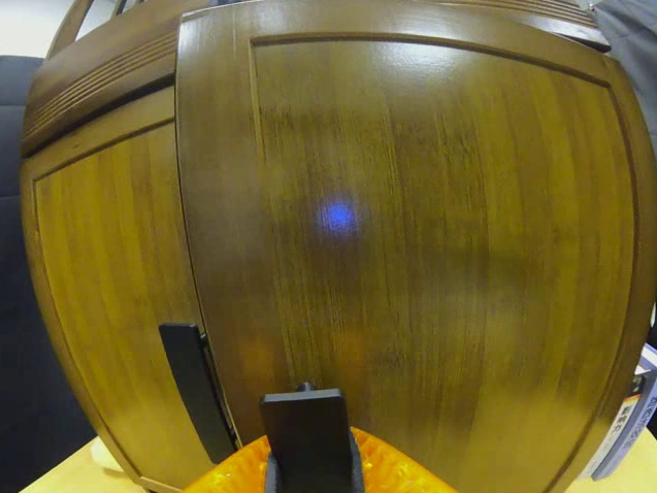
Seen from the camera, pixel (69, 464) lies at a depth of 35.2 centimeters.
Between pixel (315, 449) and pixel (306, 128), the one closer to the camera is pixel (315, 449).
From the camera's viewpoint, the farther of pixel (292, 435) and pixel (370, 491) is pixel (292, 435).
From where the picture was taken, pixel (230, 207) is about 12.4 centimeters away.
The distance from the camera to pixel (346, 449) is 10.1 centimeters.
